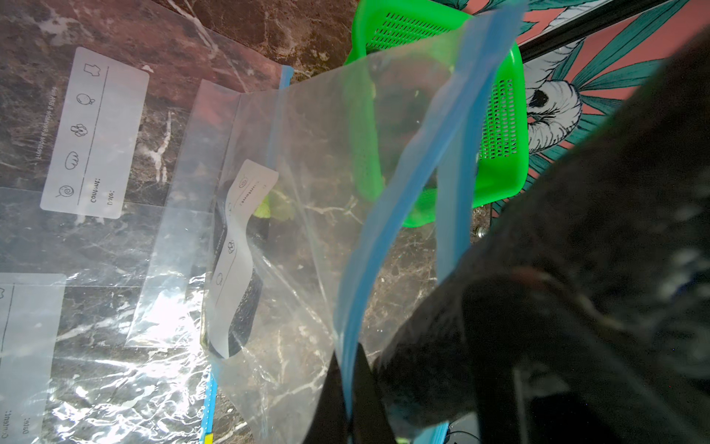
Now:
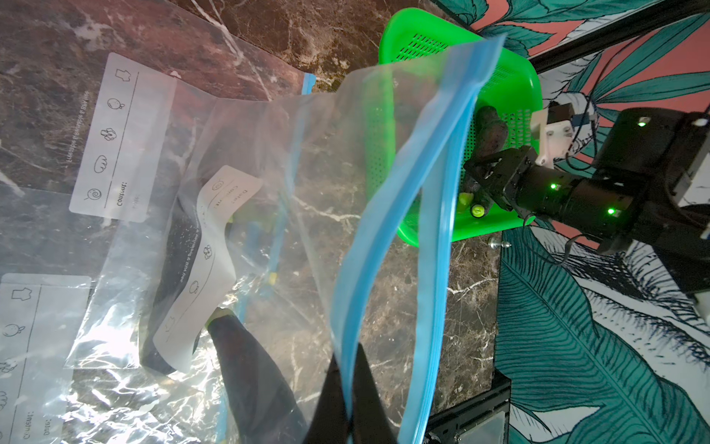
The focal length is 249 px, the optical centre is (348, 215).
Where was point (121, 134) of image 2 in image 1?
[93, 130]
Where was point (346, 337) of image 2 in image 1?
moved
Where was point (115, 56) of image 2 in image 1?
[83, 50]
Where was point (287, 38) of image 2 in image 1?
[263, 30]
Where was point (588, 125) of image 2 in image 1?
[572, 113]
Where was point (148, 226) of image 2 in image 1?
[124, 222]
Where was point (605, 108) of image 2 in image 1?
[588, 95]
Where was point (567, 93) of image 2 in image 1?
[551, 82]
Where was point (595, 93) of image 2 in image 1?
[578, 81]
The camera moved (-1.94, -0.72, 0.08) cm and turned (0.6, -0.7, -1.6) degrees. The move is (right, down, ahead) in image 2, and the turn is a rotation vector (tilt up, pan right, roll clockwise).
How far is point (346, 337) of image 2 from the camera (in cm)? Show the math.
In image 1: it moved, so can't triangulate
Depth ≈ 7.9 cm
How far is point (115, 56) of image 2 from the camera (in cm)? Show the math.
In image 1: (83, 50)
Lens distortion: small, but non-square pixels can throw off triangulation
Depth ≈ 22.7 cm
